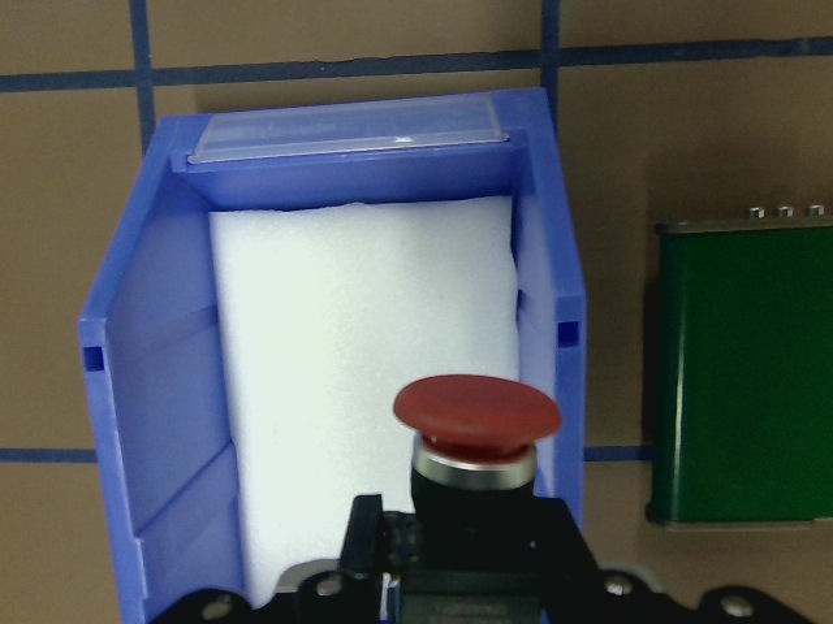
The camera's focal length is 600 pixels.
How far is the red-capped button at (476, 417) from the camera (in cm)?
14.4
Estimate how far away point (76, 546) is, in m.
0.410
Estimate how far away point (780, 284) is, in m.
0.293
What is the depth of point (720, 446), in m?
0.308
